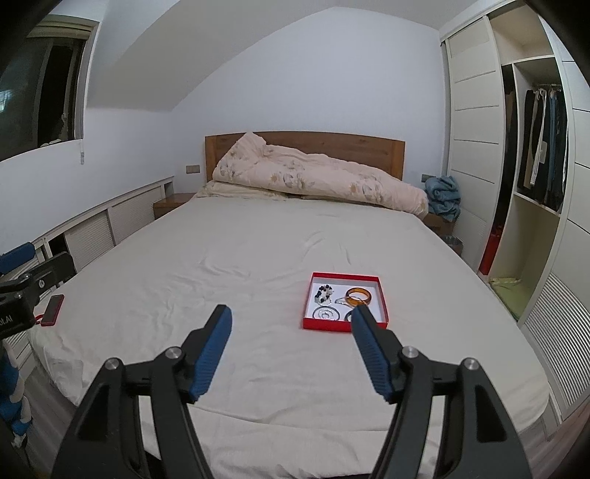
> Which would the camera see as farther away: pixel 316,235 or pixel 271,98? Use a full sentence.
As for pixel 316,235 and pixel 271,98, the farther away is pixel 271,98.
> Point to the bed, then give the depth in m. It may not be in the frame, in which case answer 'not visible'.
258,258, 0.82 metres
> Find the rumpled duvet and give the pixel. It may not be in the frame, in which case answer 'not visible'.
317,177
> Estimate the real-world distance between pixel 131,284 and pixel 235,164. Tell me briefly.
Straight-line distance, pixel 131,284 to pixel 235,164: 1.29 metres.
